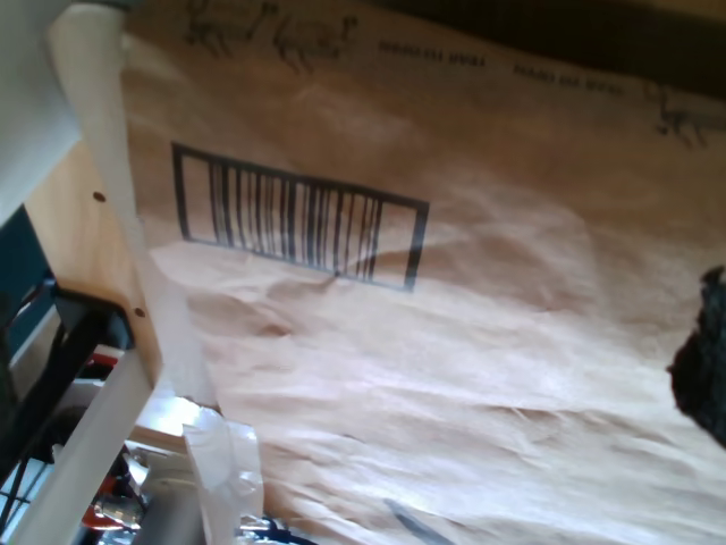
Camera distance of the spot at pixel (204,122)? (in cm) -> Looks like 19.0 centimetres.
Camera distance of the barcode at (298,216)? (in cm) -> Looks like 20.1 centimetres.
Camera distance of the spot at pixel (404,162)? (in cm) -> Looks like 18.3 centimetres.
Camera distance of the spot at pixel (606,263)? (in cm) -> Looks like 18.6 centimetres.
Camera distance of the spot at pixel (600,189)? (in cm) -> Looks like 17.5 centimetres.
